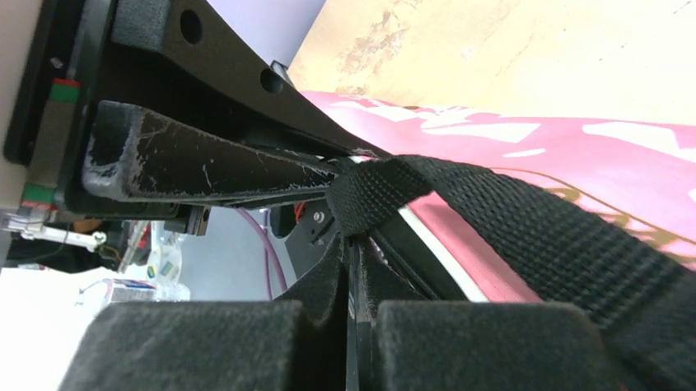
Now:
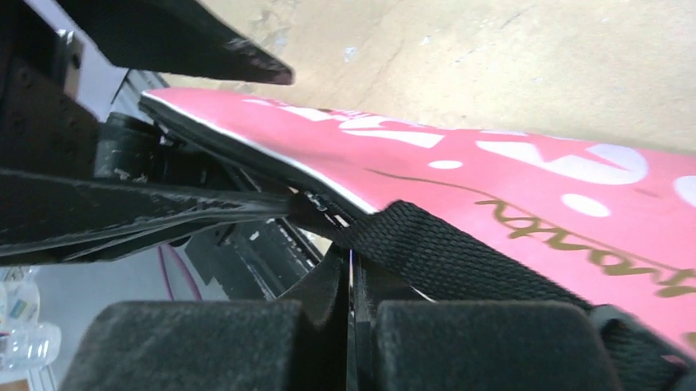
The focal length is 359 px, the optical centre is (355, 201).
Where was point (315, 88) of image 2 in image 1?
[426, 91]
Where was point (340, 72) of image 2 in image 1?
[454, 73]
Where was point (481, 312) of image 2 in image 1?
on the gripper
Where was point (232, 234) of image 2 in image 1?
[326, 234]
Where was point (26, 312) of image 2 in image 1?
[171, 272]
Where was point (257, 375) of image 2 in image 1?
on the gripper
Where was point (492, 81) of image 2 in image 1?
[649, 83]
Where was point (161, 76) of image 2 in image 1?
[290, 79]
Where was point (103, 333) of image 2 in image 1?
on the gripper
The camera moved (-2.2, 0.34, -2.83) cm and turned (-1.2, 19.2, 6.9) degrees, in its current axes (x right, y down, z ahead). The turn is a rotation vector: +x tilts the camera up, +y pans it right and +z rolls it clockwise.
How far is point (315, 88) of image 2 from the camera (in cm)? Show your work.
Same point in image 1: (426, 91)
Lens distortion: small
Corrected for the turn = (426, 91) rotated by (1.2, -19.2, -6.9) degrees = (291, 83)
Disparity in x = 291 - 315 = -24 px
Pixels from centre = 291 - 355 = -64 px
Depth = (focal length · move right - pixels from centre · move ahead) / disparity = (359 · (-2.2) - (-64) · (-2.83)) / (-24) = (-789.8 - 181.12) / (-24) = -970.92 / (-24) = 40.5 cm
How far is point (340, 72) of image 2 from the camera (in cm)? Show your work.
Same point in image 1: (454, 73)
Lens distortion: small
Corrected for the turn = (454, 73) rotated by (1.2, -19.2, -6.9) degrees = (316, 64)
Disparity in x = 316 - 340 = -24 px
Pixels from centre = 316 - 355 = -39 px
Depth = (focal length · move right - pixels from centre · move ahead) / disparity = (359 · (-2.2) - (-39) · (-2.83)) / (-24) = (-789.8 - 110.37) / (-24) = -900.17 / (-24) = 37.5 cm
